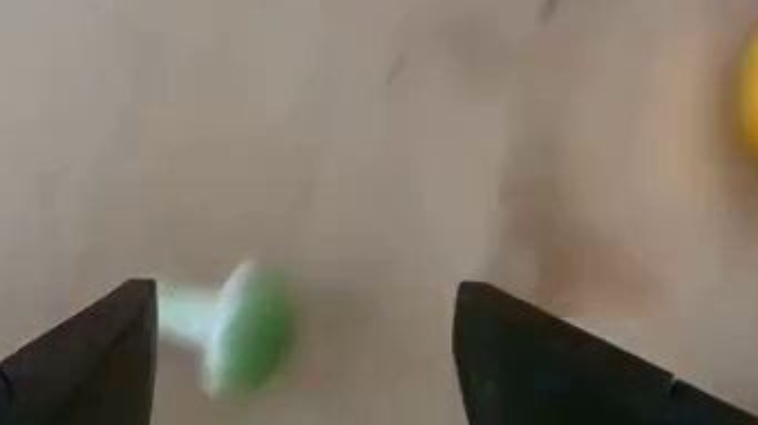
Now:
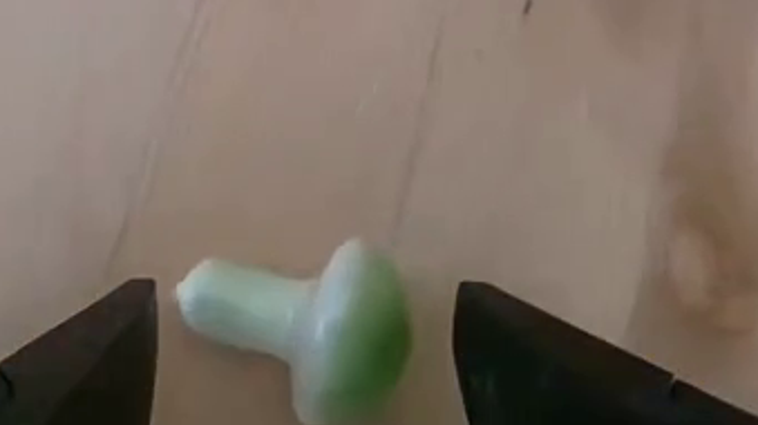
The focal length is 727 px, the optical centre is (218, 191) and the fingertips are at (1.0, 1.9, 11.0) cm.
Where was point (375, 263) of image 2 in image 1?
[263, 277]
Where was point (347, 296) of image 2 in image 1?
[241, 302]
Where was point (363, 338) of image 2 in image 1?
[254, 333]
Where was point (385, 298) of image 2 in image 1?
[270, 303]
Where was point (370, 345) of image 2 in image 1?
[260, 338]
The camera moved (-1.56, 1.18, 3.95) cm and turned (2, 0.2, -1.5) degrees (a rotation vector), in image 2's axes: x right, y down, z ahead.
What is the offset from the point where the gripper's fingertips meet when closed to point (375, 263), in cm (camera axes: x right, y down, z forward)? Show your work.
Match in image 1: (263, 277)
Lens distortion: small
With the camera's turn undone = (263, 277) rotated by (-2, -0.2, 1.5) degrees = (258, 304)
Disparity in x = 258 - 375 = -117 px
Pixels from centre = 258 - 218 = 40 px
Depth = (focal length * move right - pixels from centre * move ahead) / disparity = (727 * (-1.56) - 40 * 3.95) / (-117) = (-1134.12 - 158) / (-117) = -1292.12 / (-117) = 11.0 cm
Right of the camera = (x - centre x) * depth / focal length = (375 - 218) * 11.0 / 727 = 2.4 cm
Down from the camera = (y - centre y) * depth / focal length = (263 - 191) * 11.0 / 727 = 1.1 cm
From the fingertips = (right, down, depth) - fingertips = (2.4, 1.1, 11.0) - (1.0, 1.9, 11.0) = (1.4, -0.8, 0.0) cm
Between the fingers? yes
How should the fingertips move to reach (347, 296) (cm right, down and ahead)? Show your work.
Match in image 1: (241, 302)
Lens distortion: small
With the camera's turn undone = (241, 302) rotated by (-2, -0.2, 1.5) degrees = (235, 329)
Disparity in x = 235 - 347 = -112 px
Pixels from centre = 235 - 218 = 17 px
Depth = (focal length * move right - pixels from centre * move ahead) / disparity = (727 * (-1.56) - 17 * 3.95) / (-112) = (-1134.12 - 67.15) / (-112) = -1201.27 / (-112) = 10.7 cm
Right of the camera = (x - centre x) * depth / focal length = (347 - 218) * 10.7 / 727 = 1.9 cm
Down from the camera = (y - centre y) * depth / focal length = (296 - 191) * 10.7 / 727 = 1.5 cm
From the fingertips = (right, down, depth) - fingertips = (1.9, 1.5, 10.7) - (1.0, 1.9, 11.0) = (0.9, -0.4, -0.3) cm
Between the fingers? yes
